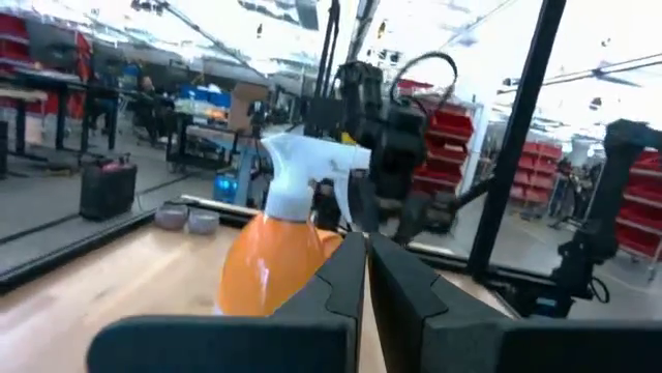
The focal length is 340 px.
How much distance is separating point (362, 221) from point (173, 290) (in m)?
0.31

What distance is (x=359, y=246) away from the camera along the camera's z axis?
9.4 cm

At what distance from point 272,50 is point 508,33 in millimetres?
3242

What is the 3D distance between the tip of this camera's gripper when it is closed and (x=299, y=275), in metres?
0.15

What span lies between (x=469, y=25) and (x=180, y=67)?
411.9 cm

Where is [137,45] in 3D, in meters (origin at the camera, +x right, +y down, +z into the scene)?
(-2.799, -2.052, 4.729)

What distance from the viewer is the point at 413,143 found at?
1.408 feet

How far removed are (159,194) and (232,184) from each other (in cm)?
122.1

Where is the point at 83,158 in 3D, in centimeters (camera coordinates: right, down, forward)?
(-320.2, -40.0, 424.5)

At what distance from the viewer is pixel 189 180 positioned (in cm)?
448.1

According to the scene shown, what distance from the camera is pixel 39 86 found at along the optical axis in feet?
12.25

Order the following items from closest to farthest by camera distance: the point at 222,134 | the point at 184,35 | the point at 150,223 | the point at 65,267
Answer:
the point at 65,267 → the point at 150,223 → the point at 222,134 → the point at 184,35

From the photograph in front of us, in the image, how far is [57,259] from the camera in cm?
48.3

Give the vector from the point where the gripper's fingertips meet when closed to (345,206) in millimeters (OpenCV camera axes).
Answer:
(5, 2, 298)

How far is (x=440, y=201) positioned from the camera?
1.370ft

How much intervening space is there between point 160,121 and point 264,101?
10.561 ft

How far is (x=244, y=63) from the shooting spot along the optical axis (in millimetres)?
4938

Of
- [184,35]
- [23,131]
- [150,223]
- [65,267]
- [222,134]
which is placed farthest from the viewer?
[184,35]

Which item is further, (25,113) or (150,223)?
(25,113)

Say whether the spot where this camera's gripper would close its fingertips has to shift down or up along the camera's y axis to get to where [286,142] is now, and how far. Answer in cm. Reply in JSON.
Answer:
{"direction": "up", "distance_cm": 5.5}

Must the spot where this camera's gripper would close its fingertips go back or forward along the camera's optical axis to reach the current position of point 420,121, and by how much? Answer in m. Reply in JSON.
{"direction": "forward", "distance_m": 0.345}

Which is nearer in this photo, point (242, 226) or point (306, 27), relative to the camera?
point (242, 226)

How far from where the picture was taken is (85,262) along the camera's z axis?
0.52 metres

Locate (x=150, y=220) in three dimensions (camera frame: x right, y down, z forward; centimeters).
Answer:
(-39.5, 6.7, 71.9)

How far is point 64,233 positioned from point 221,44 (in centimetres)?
344.5

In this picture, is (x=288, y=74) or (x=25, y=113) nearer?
(x=25, y=113)

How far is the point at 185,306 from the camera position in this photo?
1.514 feet
